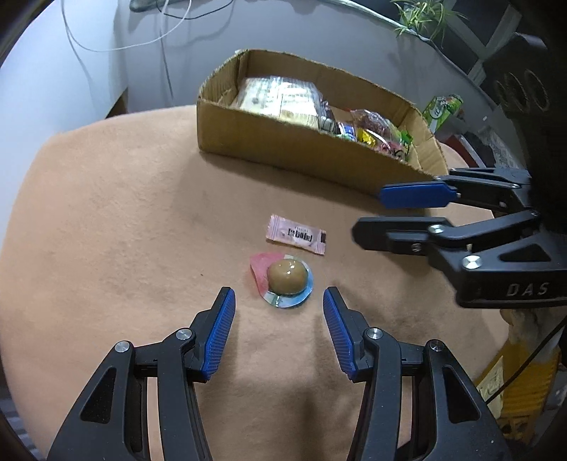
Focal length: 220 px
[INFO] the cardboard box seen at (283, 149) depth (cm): 17.3
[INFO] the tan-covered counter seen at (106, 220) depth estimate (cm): 14.4
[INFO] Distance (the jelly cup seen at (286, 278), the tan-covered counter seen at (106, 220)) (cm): 16.0
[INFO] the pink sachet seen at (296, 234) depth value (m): 0.174
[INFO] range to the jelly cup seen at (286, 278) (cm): 14.5
